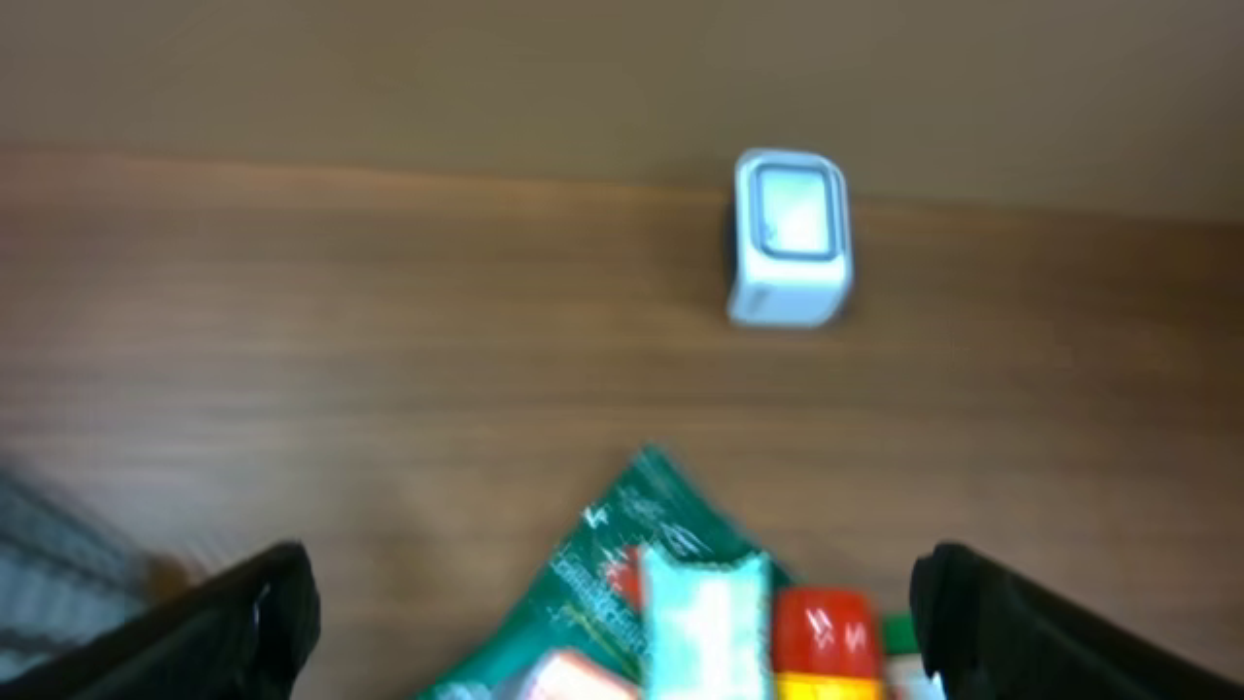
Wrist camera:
For the white barcode scanner, the width is 96 millimeters.
The object referred to as the white barcode scanner is roughly 141 millimeters long.
In camera coordinates, the green package at pixel (572, 613) has a depth of 386 millimeters.
